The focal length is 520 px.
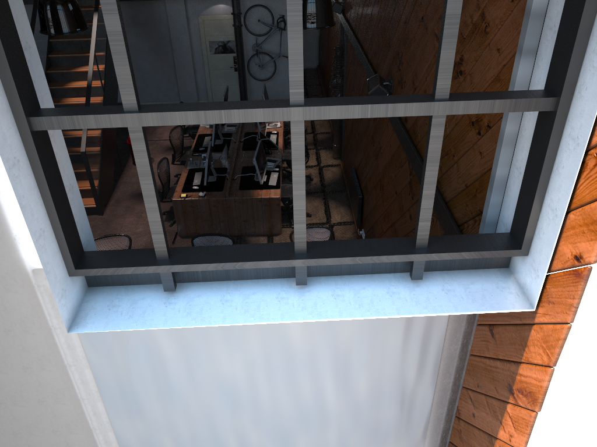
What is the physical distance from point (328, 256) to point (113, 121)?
119 cm

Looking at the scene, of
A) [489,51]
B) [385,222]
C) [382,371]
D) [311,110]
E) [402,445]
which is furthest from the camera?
[385,222]

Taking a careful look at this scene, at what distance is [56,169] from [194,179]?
21.2 feet

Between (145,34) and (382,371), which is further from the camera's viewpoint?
(145,34)

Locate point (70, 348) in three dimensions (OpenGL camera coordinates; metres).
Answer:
(-1.51, -0.83, -3.43)

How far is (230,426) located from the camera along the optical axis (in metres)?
3.97

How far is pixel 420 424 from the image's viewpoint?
406cm

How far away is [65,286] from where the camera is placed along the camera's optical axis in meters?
2.55

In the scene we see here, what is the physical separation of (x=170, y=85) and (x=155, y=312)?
1190cm

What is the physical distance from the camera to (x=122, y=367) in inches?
140

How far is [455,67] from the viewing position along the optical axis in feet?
12.0

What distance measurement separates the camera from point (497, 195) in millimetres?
2914

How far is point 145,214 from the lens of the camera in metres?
9.32

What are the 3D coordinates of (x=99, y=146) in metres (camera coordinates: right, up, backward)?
(-3.62, 1.40, -9.40)

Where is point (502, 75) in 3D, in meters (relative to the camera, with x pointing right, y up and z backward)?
(1.14, 0.83, -2.90)

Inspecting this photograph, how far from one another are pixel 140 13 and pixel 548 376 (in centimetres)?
1263

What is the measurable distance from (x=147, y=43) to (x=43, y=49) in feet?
11.4

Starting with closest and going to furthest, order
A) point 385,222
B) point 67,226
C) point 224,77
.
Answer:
point 67,226 → point 385,222 → point 224,77

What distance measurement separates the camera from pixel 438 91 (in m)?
2.20

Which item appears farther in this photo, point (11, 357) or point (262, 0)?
point (262, 0)

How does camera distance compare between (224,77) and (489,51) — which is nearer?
(489,51)

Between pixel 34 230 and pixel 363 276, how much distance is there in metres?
1.65

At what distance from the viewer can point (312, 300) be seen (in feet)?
8.88
